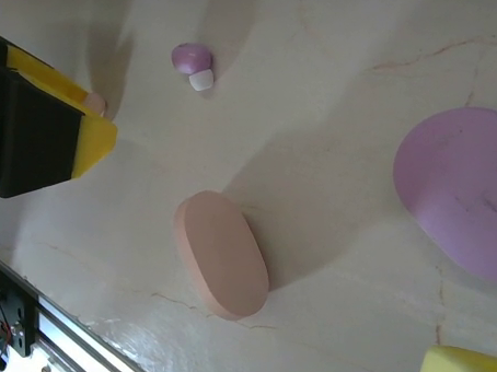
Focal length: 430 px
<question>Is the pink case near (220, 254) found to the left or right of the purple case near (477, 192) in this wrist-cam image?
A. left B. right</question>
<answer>A</answer>
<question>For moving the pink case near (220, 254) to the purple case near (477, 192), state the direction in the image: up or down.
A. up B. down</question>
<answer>A</answer>
